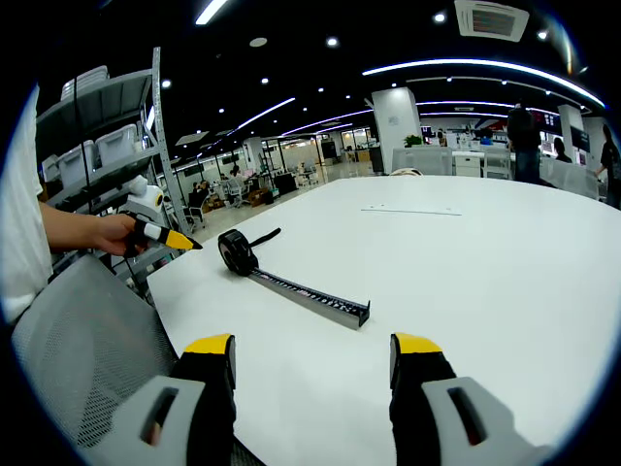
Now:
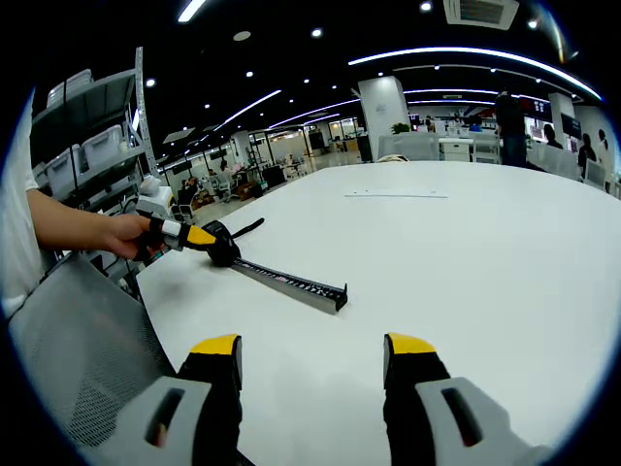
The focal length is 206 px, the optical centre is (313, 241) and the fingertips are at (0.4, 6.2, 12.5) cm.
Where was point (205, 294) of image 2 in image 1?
[220, 302]
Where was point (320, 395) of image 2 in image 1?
[329, 404]
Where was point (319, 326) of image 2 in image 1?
[342, 341]
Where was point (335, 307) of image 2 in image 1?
[358, 323]
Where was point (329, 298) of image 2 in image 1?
[352, 314]
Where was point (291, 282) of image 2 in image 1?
[313, 297]
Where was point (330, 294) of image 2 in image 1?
[353, 311]
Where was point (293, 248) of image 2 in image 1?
[312, 260]
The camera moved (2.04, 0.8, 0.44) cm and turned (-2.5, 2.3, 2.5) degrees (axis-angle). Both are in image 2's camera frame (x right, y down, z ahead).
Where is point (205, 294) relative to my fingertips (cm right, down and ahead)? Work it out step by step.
In image 1: (220, 302)
Lens distortion: too large to triangulate
Depth ≈ 30.5 cm
Right of the camera ≈ -18.2 cm
Down from the camera ≈ 9.0 cm
From the fingertips = (right, down, depth) − fingertips = (-18.2, 9.0, 30.5) − (0.4, 6.2, 12.5) = (-18.6, 2.8, 18.0) cm
Would closing now pinch that exact spot? no
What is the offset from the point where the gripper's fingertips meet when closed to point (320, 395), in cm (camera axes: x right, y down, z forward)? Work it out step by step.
In image 1: (329, 404)
Lens distortion: too large to triangulate
Depth ≈ 13.4 cm
Right of the camera ≈ 0.6 cm
Down from the camera ≈ 12.6 cm
From the fingertips = (right, down, depth) − fingertips = (0.6, 12.6, 13.4) − (0.4, 6.2, 12.5) = (0.2, 6.4, 0.9) cm
Would closing now pinch that exact spot? no
